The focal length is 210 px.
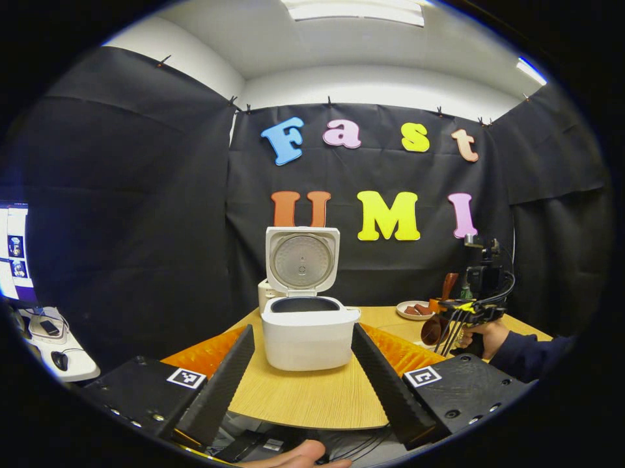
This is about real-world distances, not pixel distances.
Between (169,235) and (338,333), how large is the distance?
78.8 centimetres

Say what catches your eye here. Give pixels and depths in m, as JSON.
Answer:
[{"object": "white rice cooker", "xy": [308, 338], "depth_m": 0.369}]

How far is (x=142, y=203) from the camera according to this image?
62.0 cm

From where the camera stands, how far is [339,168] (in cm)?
105.6

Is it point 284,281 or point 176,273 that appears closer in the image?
point 284,281

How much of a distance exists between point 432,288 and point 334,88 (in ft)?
5.348

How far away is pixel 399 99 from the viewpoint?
3.587 feet

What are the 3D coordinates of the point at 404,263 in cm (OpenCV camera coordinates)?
(46.8, 16.9, 97.3)

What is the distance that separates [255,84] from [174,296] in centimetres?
182.9

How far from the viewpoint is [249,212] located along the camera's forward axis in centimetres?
104.5

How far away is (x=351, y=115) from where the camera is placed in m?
1.072

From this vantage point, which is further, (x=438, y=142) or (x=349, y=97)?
(x=349, y=97)

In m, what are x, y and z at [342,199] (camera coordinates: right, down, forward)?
(0.155, -0.198, 1.040)

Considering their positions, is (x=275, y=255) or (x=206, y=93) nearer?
(x=275, y=255)

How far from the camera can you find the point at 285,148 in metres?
1.082

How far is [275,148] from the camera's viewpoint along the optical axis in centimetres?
108.4

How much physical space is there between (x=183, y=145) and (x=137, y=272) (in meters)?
0.680

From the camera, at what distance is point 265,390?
31.0 cm
